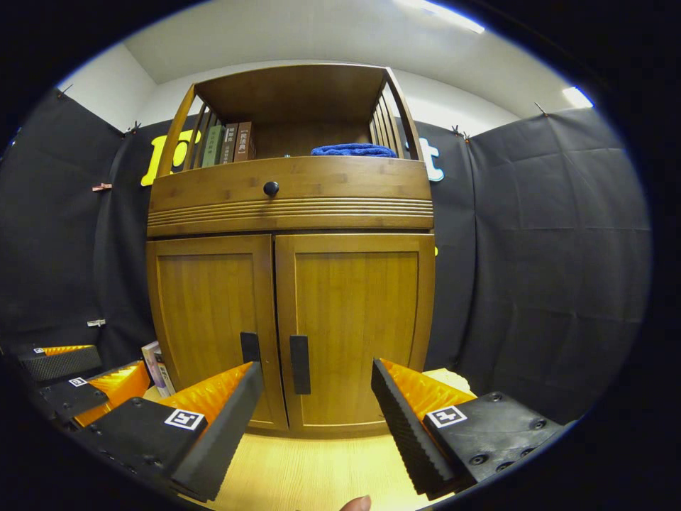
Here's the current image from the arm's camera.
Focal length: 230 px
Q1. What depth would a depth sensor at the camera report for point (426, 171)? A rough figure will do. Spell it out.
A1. thirty-nine centimetres

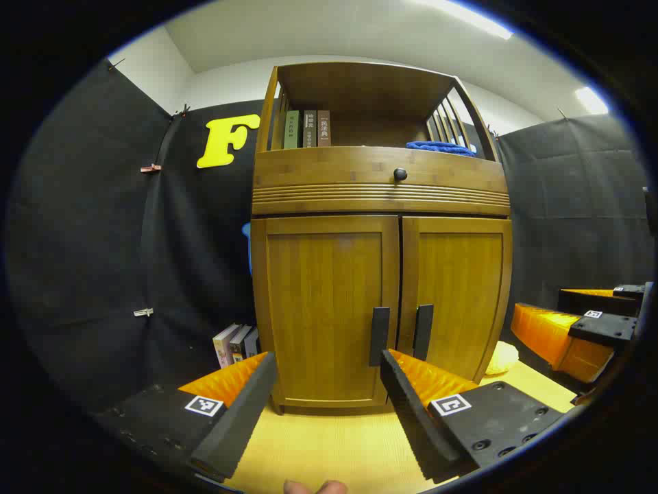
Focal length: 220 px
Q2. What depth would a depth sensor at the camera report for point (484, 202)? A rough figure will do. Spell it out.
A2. thirty-eight centimetres

